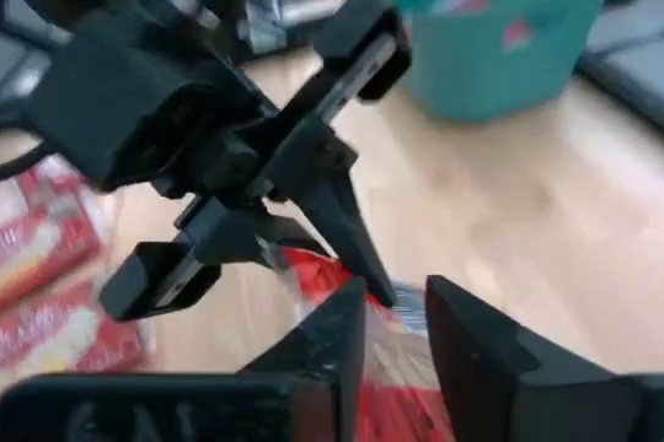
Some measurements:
Question: how far do I still have to push forward to be even with the red packet at <46, 241>
Give it in millimeters. Digits only.
Answer: 229

Question: How far to the left or right of where the gripper is pointing is the red packet at <46, 241>? Give it in millimeters.
Answer: 289 to the left

